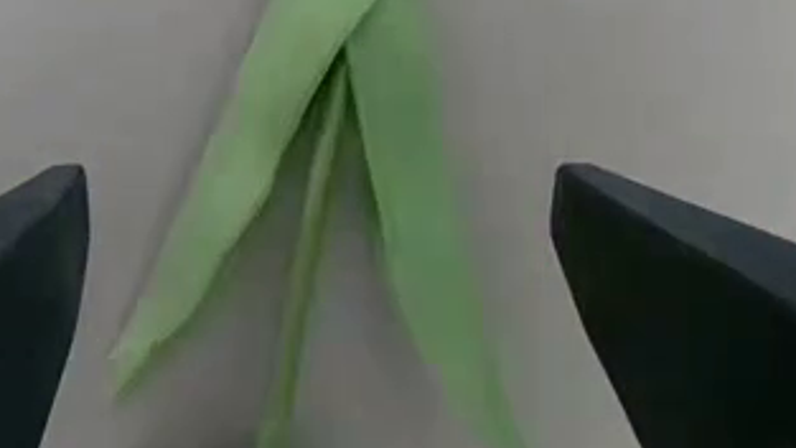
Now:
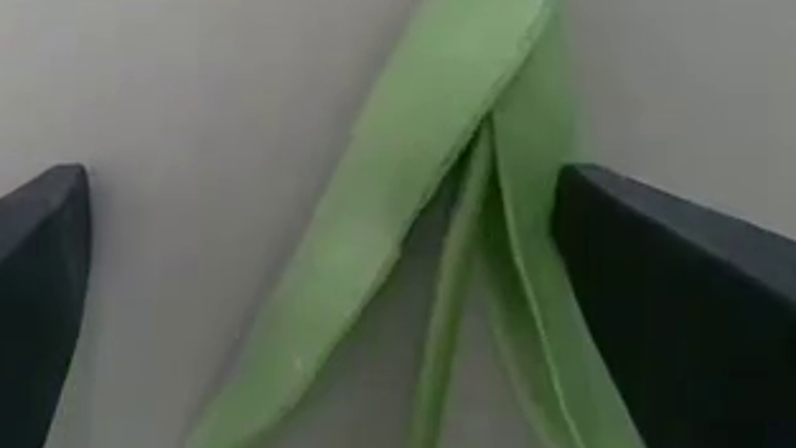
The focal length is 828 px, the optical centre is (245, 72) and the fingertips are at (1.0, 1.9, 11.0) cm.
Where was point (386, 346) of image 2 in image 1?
[259, 245]
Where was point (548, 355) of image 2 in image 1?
[398, 255]
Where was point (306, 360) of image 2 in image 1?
[202, 273]
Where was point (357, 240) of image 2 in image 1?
[244, 170]
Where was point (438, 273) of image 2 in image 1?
[307, 189]
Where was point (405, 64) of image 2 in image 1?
[279, 8]
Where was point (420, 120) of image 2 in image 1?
[295, 68]
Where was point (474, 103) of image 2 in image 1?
[332, 38]
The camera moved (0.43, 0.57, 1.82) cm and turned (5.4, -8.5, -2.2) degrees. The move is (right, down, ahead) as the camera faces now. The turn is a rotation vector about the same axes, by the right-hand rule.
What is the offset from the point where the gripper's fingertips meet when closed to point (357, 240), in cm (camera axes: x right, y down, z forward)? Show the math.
In image 1: (244, 170)
Lens distortion: small
With the camera's turn undone = (244, 170) rotated by (-5.4, 8.5, 2.2) degrees = (363, 254)
Parallax in y = 254 - 240 = 14 px
Pixels from centre = 254 - 72 = 182 px
Depth = (focal length * move down - pixels from centre * move ahead) / parallax = (828 * 0.57 - 182 * 1.82) / 14 = (471.96 - 331.24) / 14 = 140.72 / 14 = 10.1 cm
Right of the camera = (x - centre x) * depth / focal length = (357 - 245) * 10.1 / 828 = 1.4 cm
Down from the camera = (y - centre y) * depth / focal length = (240 - 72) * 10.1 / 828 = 2.0 cm
From the fingertips = (right, down, depth) - fingertips = (1.4, 2.0, 10.1) - (1.0, 1.9, 11.0) = (0.4, 0.1, -0.9) cm
Between the fingers? yes
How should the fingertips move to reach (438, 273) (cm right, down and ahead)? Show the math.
In image 1: (307, 189)
Lens distortion: small
With the camera's turn undone = (307, 189) rotated by (-5.4, 8.5, 2.2) degrees = (429, 278)
Parallax in x = 429 - 438 = -9 px, too small to triangulate
Depth by eye ≈ 10.9 cm
Right of the camera = (x - centre x) * depth / focal length = (438 - 245) * 10.9 / 828 = 2.5 cm
Down from the camera = (y - centre y) * depth / focal length = (273 - 72) * 10.9 / 828 = 2.6 cm
From the fingertips = (right, down, depth) - fingertips = (2.5, 2.6, 10.9) - (1.0, 1.9, 11.0) = (1.5, 0.7, -0.1) cm
Between the fingers? yes
